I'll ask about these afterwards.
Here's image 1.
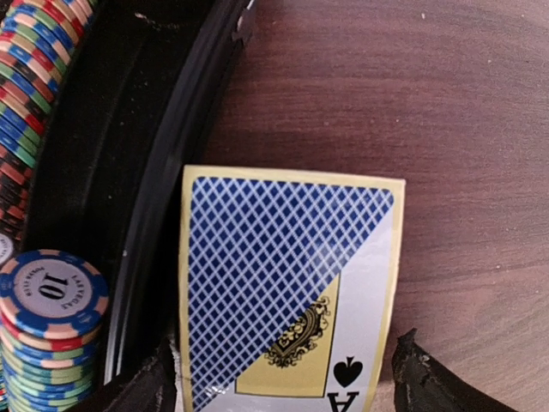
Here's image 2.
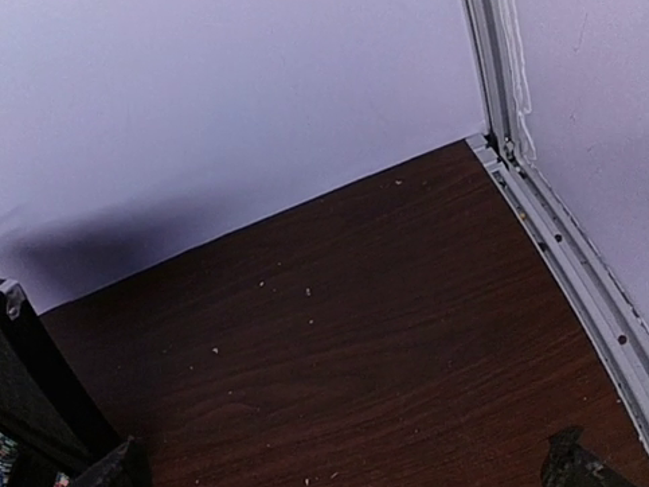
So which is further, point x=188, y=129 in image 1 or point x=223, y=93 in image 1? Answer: Point x=223, y=93 in image 1.
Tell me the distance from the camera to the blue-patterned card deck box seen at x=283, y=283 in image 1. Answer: 7.8 cm.
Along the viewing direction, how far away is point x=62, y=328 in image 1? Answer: 6.1 cm.
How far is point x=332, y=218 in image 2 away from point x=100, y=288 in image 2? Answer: 34.9 cm.
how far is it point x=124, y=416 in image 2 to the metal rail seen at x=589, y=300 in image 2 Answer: 47.3 cm.
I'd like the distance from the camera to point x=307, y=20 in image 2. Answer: 39.4 cm.
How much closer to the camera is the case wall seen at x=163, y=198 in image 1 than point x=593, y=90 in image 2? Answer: 22.6 cm.
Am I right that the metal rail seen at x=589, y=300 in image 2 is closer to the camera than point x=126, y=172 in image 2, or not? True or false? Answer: True.
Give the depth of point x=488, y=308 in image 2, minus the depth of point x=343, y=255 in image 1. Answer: 28.9 cm.
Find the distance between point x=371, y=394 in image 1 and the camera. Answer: 7.9 cm.
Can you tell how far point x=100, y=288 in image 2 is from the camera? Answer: 58.9 cm.
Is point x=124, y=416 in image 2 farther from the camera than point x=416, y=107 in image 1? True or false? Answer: True.
